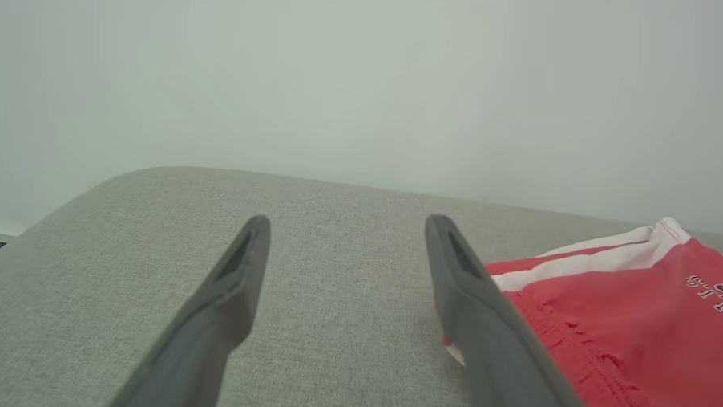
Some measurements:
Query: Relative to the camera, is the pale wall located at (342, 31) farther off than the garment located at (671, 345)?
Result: Yep.
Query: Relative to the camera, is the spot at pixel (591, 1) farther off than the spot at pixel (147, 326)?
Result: Yep.
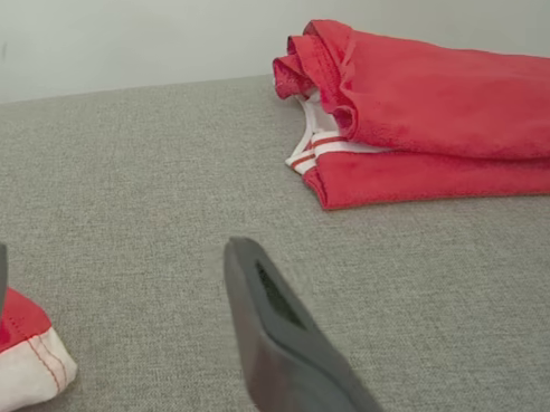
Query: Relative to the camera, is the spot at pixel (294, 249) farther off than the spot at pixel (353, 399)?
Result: Yep.
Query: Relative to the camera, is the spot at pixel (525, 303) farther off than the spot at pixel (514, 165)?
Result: Nope.
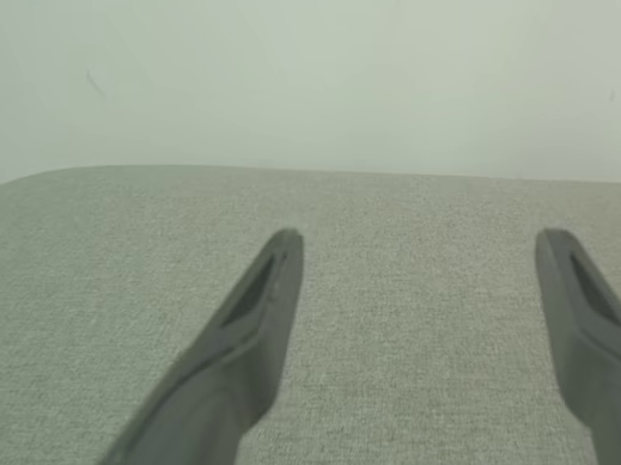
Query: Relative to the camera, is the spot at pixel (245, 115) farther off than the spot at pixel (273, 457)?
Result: Yep.
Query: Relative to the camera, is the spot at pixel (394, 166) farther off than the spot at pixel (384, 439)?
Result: Yep.
